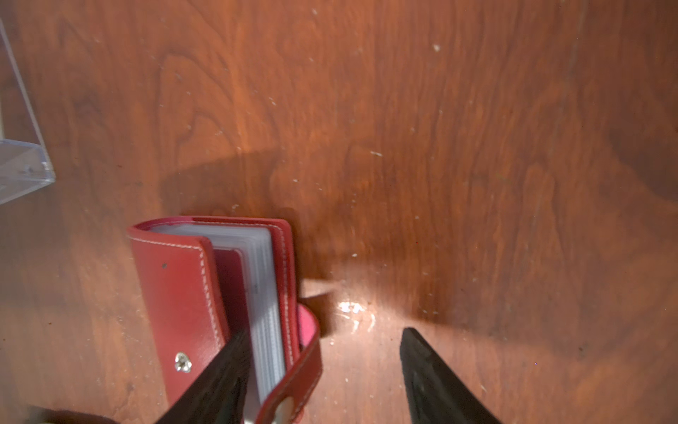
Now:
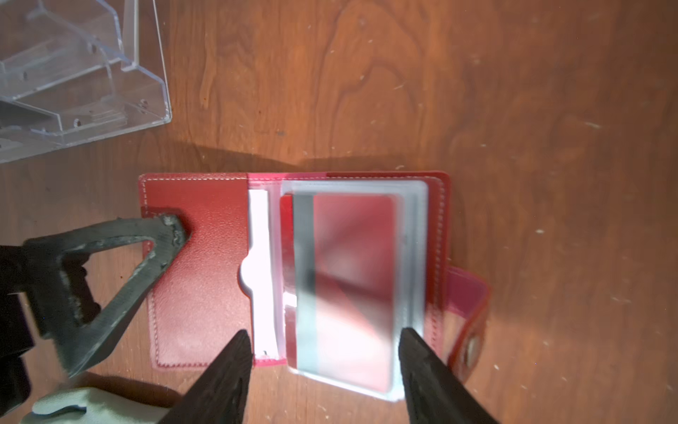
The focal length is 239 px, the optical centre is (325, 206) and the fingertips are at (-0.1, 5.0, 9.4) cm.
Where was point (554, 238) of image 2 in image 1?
[367, 260]
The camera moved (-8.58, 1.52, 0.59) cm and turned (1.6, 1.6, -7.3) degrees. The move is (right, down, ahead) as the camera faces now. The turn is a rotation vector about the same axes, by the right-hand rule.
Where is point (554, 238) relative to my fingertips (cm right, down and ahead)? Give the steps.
Same point in image 1: (367, 260)
Lens distortion: small
With the camera's turn undone = (367, 260) rotated by (-1.6, -1.6, 7.3) degrees = (353, 271)
Shift in x = 353 − 554 = -201 px
Pixels from centre = 353 − 325 = 28 px
Depth = (focal length × move right − pixels from centre × move ahead) / shift = (239 × (-8.58) − 28 × 0.59) / (-201) = (-2050.62 − 16.52) / (-201) = -2067.14 / (-201) = 10.3 cm
Right of the camera ≈ 10.0 cm
Down from the camera ≈ 1.3 cm
From the fingertips = (right, down, depth) − fingertips = (10.0, 1.3, 10.3) − (-0.1, 5.0, 9.4) = (10.1, -3.7, 0.9) cm
Between the fingers? no
